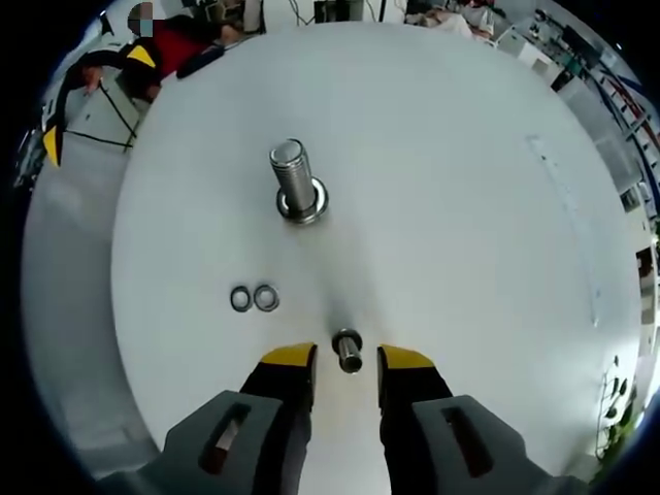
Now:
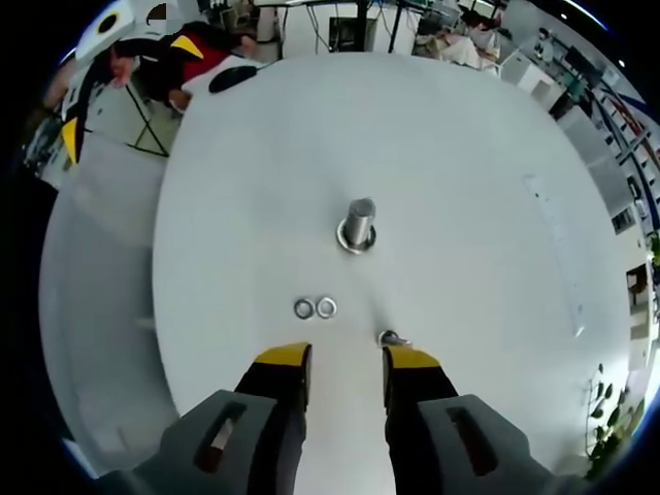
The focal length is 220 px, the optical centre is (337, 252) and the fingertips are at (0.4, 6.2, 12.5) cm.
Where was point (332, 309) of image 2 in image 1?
[274, 298]
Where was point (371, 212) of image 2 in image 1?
[296, 156]
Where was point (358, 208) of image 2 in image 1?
[276, 155]
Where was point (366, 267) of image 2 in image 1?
[321, 243]
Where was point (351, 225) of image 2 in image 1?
[284, 184]
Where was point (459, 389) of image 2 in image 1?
[453, 390]
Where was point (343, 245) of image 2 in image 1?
[286, 215]
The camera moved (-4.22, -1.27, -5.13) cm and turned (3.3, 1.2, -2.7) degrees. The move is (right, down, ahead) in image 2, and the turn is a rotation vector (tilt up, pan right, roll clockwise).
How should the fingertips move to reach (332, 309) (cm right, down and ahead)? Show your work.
In image 1: (274, 298)
Lens distortion: small
Without the rotation = (274, 298) rotated by (-3.3, -1.2, 2.7) degrees = (266, 309)
Shift in x = 266 - 332 = -66 px
Pixels from centre = 266 - 337 = -71 px
Depth = (focal length × move right - pixels from centre × move ahead) / shift = (220 × (-4.22) - (-71) × (-5.13)) / (-66) = (-928.4 - 364.23) / (-66) = -1292.63 / (-66) = 19.6 cm
Right of the camera ≈ -0.5 cm
Down from the camera ≈ 5.2 cm
Offset = (right, down, depth) - fingertips = (-0.5, 5.2, 19.6) - (0.4, 6.2, 12.5) = (-0.9, -1.0, 7.1) cm
Between the fingers? no
